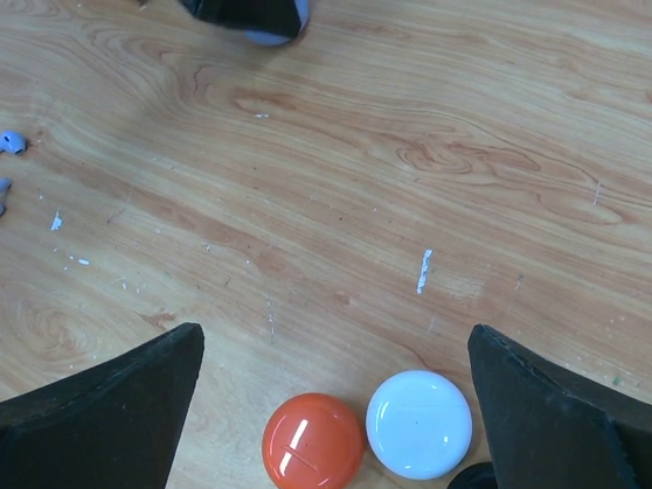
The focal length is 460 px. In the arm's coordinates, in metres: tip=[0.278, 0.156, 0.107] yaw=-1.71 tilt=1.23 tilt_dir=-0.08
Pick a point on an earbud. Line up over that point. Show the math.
Earbud: pixel (11, 142)
Spot straight below the gripper: (373, 378)
Error right in the picture: about -0.263 m
Error up in the picture: about 0.175 m
Picture right, in the arm's axes = (cos(yaw), sin(yaw)) = (cos(-1.71), sin(-1.71)) = (-0.139, -0.990)
Picture up, in the arm's axes = (-sin(yaw), cos(yaw)) = (0.990, -0.139)
Move = error right * picture right + error up * picture up = -0.263 * (-0.139, -0.990) + 0.175 * (0.990, -0.139) = (0.210, 0.236) m
New position = tip + move = (0.278, 0.156) + (0.210, 0.236) = (0.488, 0.392) m
Distance to move = sqrt(0.210^2 + 0.236^2) = 0.316 m
Already lined up (within 0.02 m)? 0.316 >= 0.02, so no
